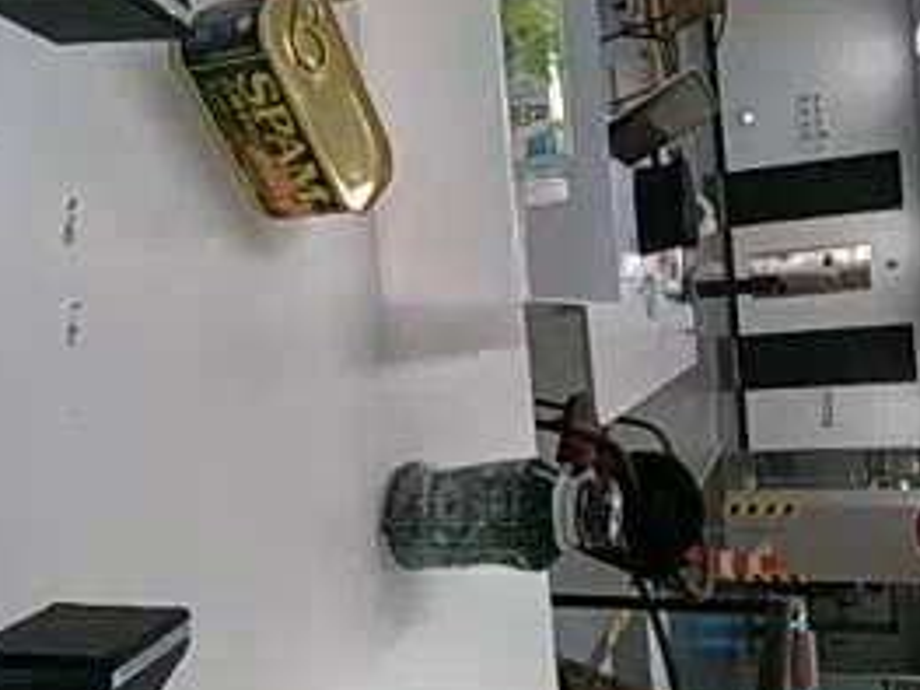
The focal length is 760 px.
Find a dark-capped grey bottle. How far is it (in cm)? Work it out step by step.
Pixel: (501, 513)
Edge pixels: (383, 514), (620, 514)
Size in the image = 620 − 383 = 237 px
Actual size ≈ 13.8 cm
Depth = focal length × actual size / size in the image = 760 × 13.8 / 237 = 44.3 cm
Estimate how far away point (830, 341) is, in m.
7.365
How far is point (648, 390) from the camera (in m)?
1.680
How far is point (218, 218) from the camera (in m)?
0.333
